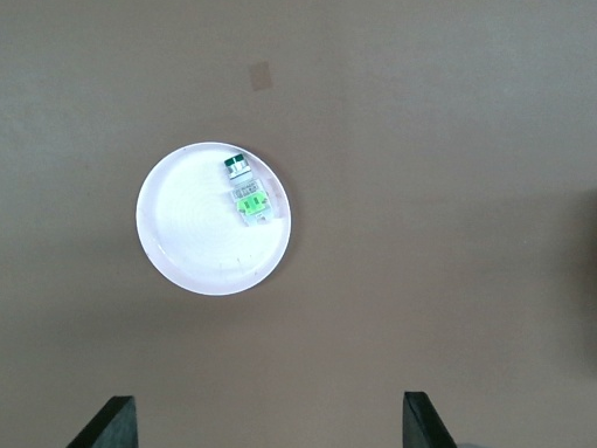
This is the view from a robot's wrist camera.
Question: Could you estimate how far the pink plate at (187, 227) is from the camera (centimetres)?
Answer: 55.8 cm or so.

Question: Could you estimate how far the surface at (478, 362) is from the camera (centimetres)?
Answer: 58.8 cm or so.

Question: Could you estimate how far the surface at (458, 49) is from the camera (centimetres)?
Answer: 52.1 cm or so.

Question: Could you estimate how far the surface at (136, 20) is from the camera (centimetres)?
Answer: 52.0 cm or so.

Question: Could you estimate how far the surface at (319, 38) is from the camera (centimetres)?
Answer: 52.1 cm or so.

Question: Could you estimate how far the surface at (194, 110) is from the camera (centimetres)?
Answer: 53.6 cm or so.

